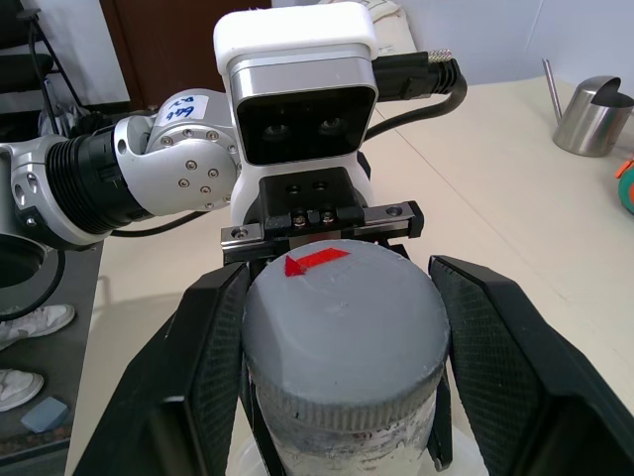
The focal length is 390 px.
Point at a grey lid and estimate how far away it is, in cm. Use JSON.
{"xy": [343, 326], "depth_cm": 8.6}
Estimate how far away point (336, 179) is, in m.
0.154
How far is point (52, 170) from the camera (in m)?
0.215
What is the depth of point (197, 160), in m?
0.209
